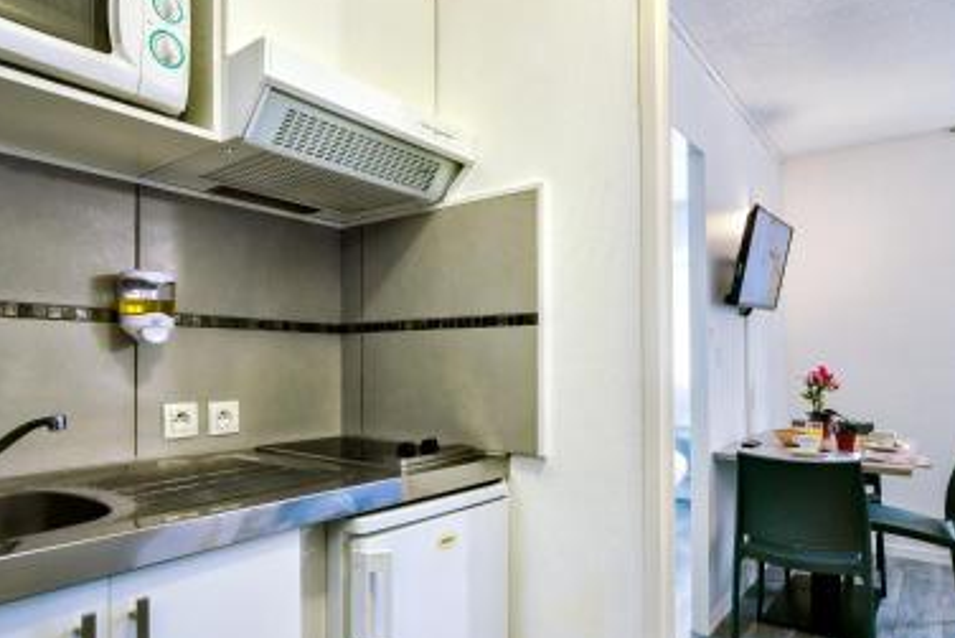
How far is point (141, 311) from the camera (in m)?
1.42
